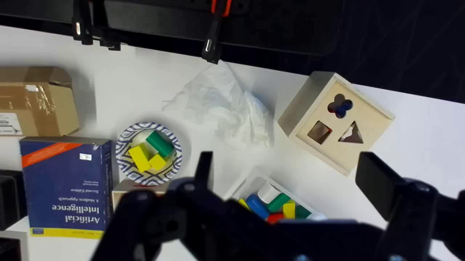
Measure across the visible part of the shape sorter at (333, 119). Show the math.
Actual span ≈ 13.6 cm
Edges: (310, 152), (356, 89)
Apparent span = √((356 − 310)² + (152 − 89)²) = 78 px
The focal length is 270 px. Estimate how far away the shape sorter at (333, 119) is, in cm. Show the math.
Distance = focal length × actual span / apparent span = 270 × 13.6 / 78 = 47.1 cm
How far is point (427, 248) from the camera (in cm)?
7.5
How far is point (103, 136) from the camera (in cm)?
63.1
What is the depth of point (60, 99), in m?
0.548
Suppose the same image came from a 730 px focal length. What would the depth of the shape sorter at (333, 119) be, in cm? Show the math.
Distance = focal length × actual span / apparent span = 730 × 13.6 / 78 = 127.3 cm
